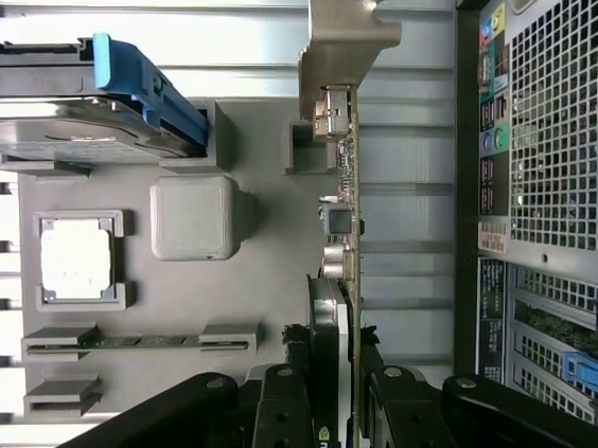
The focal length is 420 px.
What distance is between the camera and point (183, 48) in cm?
28.2

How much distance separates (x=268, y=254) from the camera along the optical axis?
0.284 meters

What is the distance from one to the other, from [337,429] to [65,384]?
0.741 feet

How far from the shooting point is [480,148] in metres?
0.265

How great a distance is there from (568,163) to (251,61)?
201 mm

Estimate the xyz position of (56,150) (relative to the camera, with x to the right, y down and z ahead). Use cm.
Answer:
(-11.9, -3.6, 20.5)

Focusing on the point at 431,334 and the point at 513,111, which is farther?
the point at 431,334

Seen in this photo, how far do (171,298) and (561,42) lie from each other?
263mm

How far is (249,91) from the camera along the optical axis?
284mm

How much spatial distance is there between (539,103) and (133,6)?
26.0 centimetres

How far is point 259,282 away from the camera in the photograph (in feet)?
0.933

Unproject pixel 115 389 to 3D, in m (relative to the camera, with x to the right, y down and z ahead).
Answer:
(-0.125, 0.112, 0.285)

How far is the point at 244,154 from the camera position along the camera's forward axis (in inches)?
11.08

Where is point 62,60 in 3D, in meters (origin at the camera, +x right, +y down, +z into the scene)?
(-0.074, -0.051, 0.130)

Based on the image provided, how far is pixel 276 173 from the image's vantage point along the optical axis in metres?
0.282

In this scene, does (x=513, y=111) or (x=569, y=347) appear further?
(x=513, y=111)

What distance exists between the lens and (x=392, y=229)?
287 mm

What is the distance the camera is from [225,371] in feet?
0.928

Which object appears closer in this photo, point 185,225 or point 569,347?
point 185,225

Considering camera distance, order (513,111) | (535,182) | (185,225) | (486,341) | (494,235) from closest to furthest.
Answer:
(185,225) < (535,182) < (513,111) < (494,235) < (486,341)

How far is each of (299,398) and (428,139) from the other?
0.760 ft

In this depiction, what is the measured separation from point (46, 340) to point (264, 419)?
0.233 m

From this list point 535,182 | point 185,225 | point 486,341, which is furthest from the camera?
point 486,341
